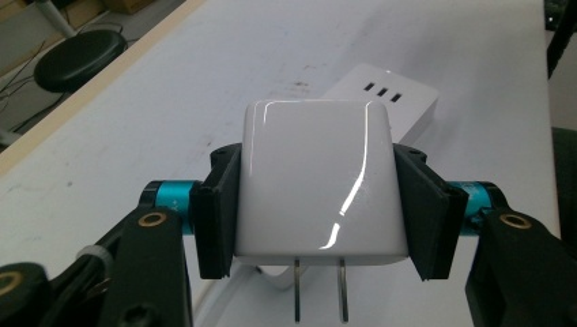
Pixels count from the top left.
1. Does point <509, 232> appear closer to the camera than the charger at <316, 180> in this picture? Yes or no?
Yes.
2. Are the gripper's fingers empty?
No, they are holding a white block with metal prongs.
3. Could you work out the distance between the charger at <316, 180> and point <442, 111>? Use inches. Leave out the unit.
9.8
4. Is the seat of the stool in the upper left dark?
Yes, it's black.
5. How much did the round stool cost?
Can't tell from the photo.
